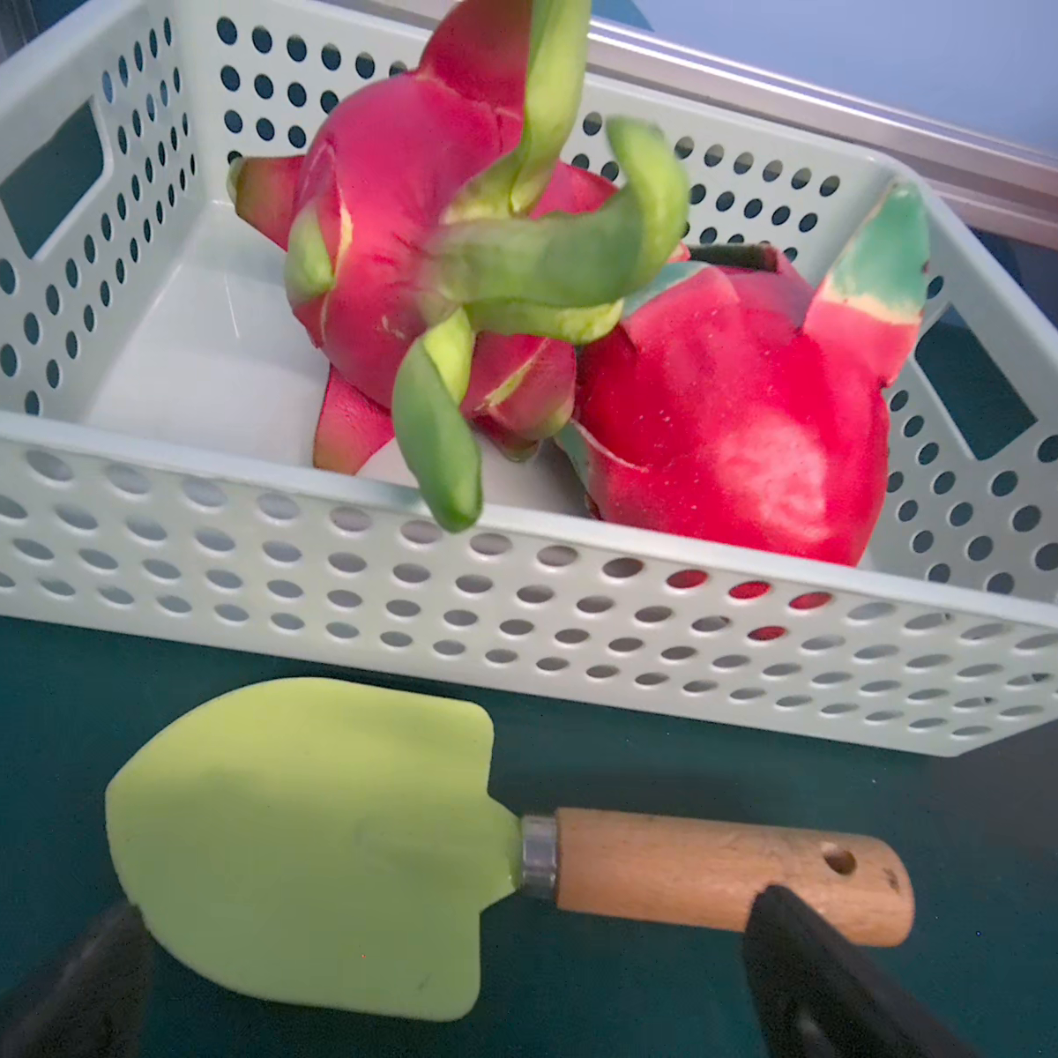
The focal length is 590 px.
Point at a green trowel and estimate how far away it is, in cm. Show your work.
Pixel: (318, 850)
Edges: (107, 807), (902, 939)
Span in pixels = √((902 - 107)² + (939 - 807)²) = 806 px
Actual span ≈ 18.6 cm
Depth = focal length · actual span / span in pixels = 590 · 18.6 / 806 = 13.6 cm
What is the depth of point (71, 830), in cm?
14.1
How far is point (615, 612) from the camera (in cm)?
13.4
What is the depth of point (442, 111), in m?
0.153
